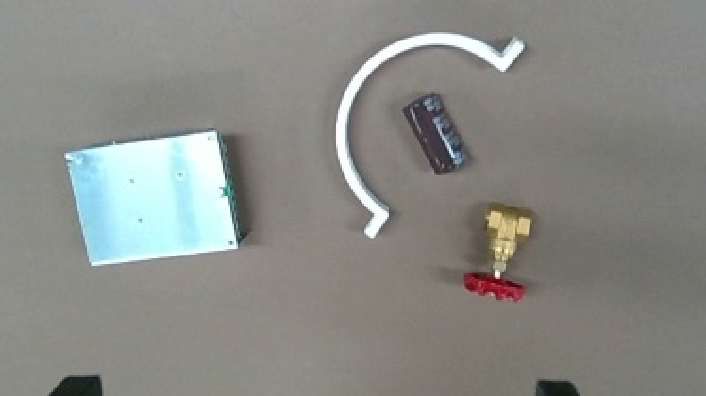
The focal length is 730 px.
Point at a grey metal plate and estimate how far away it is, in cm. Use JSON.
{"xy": [155, 197], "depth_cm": 59.9}
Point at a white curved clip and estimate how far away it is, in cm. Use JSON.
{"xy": [503, 59], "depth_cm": 57.3}
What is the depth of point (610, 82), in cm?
59.0
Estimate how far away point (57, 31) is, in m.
0.619
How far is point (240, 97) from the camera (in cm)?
61.6
